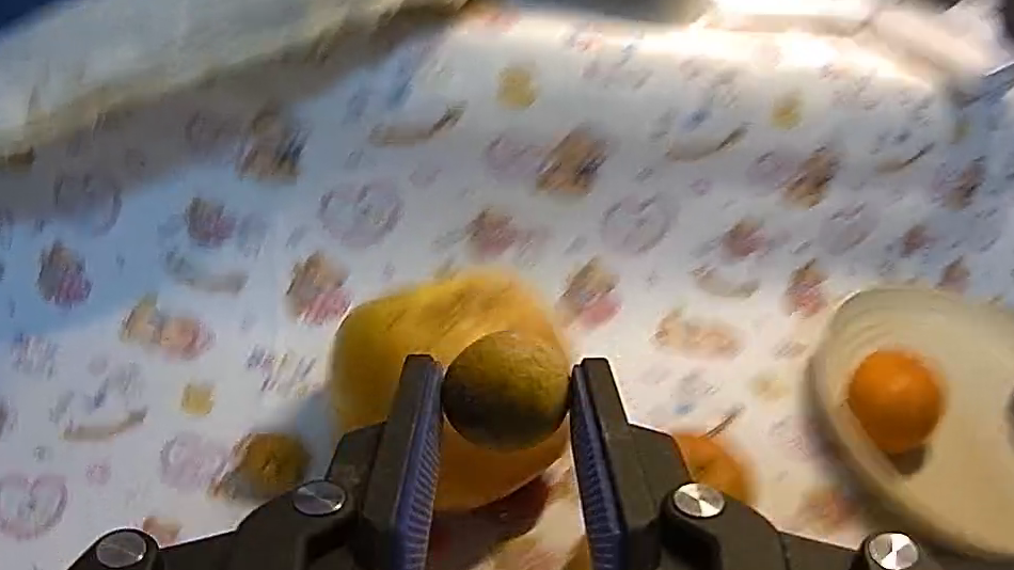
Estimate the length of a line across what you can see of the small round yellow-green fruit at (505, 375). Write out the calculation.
True size ≈ 2.1 cm
Edges: (505, 332), (505, 448)
Size in the image = 448 − 332 = 116 px
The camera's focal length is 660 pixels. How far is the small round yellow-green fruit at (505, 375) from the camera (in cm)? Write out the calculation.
Depth = focal length × true size / size in the image = 660 × 2.1 / 116 = 11.9 cm
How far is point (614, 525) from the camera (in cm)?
7.4
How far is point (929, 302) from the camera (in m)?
0.326
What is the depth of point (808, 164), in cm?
30.5
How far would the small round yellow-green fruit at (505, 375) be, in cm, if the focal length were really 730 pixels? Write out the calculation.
Depth = focal length × true size / size in the image = 730 × 2.1 / 116 = 13.2 cm
